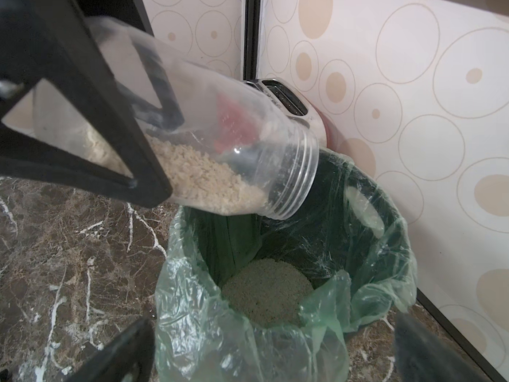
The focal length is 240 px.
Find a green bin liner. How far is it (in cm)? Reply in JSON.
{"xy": [229, 364], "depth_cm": 13.4}
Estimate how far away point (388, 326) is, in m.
0.408
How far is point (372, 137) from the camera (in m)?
0.489
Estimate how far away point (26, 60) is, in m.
0.064
